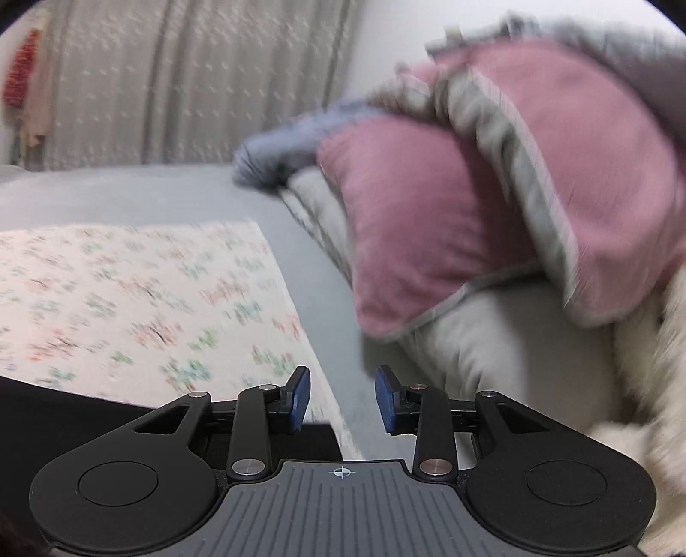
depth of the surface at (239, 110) The surface at (239, 110) sits about 179.7 centimeters away.
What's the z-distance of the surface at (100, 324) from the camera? Looks like 24.6 centimeters.
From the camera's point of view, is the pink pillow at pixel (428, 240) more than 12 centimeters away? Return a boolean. true
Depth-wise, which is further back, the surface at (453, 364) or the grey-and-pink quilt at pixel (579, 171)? The surface at (453, 364) is the farther one.
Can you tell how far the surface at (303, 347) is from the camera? Around 29.1 centimeters.
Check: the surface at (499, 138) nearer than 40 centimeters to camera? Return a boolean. true
